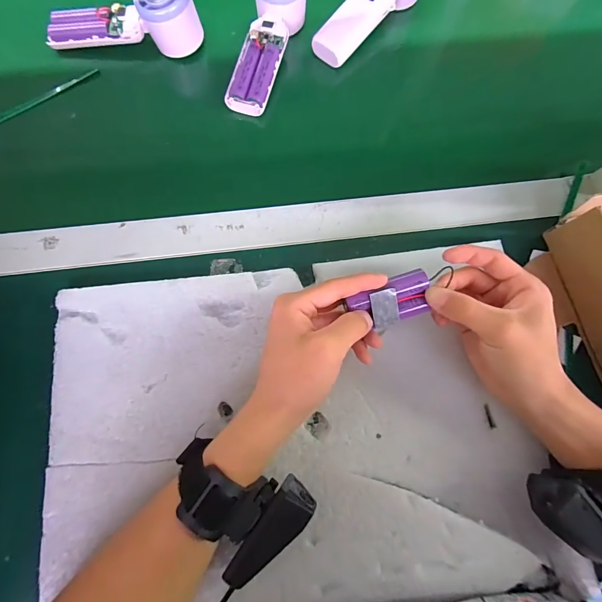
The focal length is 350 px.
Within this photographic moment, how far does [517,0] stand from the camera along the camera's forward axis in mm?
559

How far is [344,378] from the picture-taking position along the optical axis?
30.8cm

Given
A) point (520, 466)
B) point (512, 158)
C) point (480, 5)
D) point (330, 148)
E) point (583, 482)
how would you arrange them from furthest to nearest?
point (480, 5), point (330, 148), point (512, 158), point (520, 466), point (583, 482)

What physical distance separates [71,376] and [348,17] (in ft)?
1.475

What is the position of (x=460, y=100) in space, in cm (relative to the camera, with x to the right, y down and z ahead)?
(21.1, -26.9, 44.5)

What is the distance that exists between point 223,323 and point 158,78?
320 millimetres

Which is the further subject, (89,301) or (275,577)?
(89,301)

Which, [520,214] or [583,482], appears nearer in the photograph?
[583,482]

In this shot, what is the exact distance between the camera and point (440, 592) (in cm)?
27.3

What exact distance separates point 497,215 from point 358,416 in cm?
23.4

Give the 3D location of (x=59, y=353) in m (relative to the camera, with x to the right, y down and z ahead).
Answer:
(-0.204, 0.042, 0.294)

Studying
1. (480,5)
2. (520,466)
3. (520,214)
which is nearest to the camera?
(520,466)

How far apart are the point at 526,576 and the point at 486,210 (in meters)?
0.296

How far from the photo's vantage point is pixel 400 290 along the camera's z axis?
265 mm

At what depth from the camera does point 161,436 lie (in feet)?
0.951

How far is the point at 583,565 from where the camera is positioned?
0.294m

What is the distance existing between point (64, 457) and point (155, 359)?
0.322 ft

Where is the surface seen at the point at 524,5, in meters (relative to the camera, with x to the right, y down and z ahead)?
(0.387, -0.515, 0.567)

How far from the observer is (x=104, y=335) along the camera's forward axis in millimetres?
298

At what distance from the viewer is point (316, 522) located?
0.926 feet

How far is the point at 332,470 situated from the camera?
0.292 m

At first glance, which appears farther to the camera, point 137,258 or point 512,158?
point 512,158

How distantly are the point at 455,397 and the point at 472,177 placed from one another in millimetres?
288
